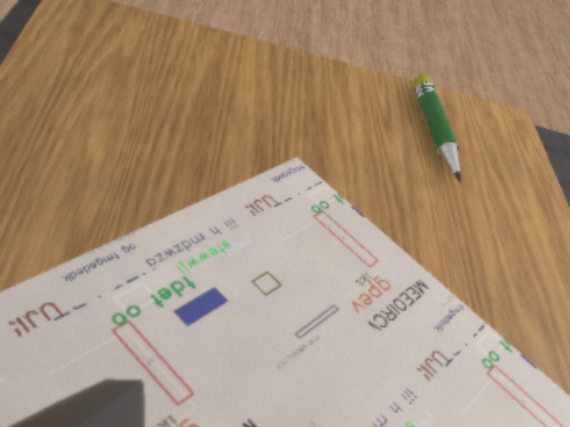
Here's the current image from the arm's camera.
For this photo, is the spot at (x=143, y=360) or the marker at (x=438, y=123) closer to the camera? the spot at (x=143, y=360)
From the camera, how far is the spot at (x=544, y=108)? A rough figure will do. approximately 210 cm
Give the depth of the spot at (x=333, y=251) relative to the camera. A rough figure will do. approximately 27 cm
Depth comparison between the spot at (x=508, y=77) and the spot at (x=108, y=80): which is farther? the spot at (x=508, y=77)
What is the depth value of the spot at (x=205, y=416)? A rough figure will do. approximately 21 cm
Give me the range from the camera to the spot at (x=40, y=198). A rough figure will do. approximately 26 cm
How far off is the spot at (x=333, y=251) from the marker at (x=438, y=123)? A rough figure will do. approximately 12 cm
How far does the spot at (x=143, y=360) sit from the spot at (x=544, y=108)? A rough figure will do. approximately 216 cm
